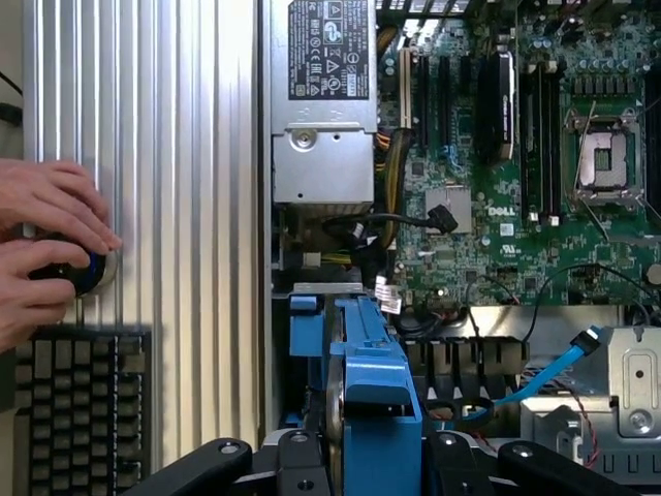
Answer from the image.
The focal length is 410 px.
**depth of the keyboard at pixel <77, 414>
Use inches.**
15.2 inches

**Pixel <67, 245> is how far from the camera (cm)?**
35.9 centimetres

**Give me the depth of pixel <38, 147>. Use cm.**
42.6 centimetres

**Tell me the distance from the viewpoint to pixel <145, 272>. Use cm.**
42.4 centimetres

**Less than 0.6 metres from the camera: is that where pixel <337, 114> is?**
yes

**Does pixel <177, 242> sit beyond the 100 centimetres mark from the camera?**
no

